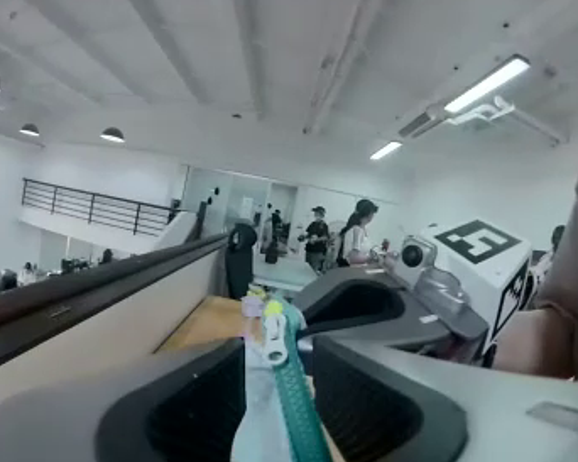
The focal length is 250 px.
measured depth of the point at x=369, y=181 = 613.1 cm
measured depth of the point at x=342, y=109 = 473.5 cm
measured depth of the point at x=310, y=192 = 607.1 cm
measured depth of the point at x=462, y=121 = 266.9 cm
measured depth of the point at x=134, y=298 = 57.3 cm
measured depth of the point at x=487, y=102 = 222.4 cm
